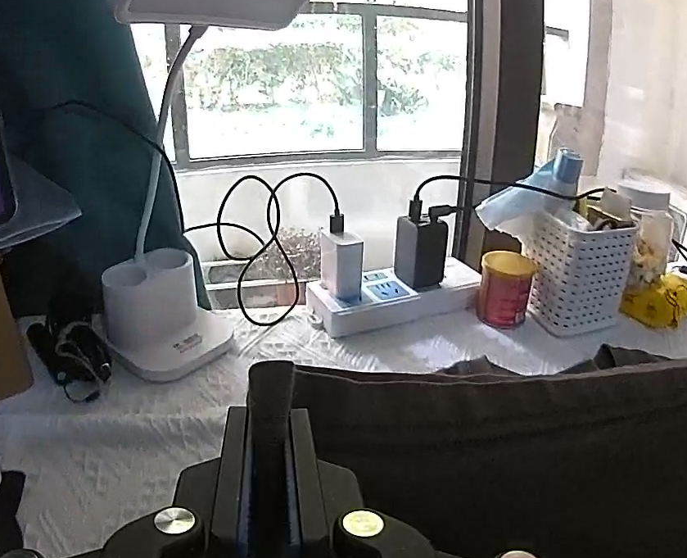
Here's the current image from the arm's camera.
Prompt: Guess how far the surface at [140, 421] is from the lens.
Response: 333 millimeters or so.

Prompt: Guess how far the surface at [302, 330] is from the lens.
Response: 481 millimeters or so.

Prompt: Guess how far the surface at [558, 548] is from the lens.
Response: 126 millimeters or so.

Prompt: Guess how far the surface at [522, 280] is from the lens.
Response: 478 millimeters or so.

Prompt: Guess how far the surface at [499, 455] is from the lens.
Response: 139 millimeters or so.

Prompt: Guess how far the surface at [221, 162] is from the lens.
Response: 1928 millimeters or so.

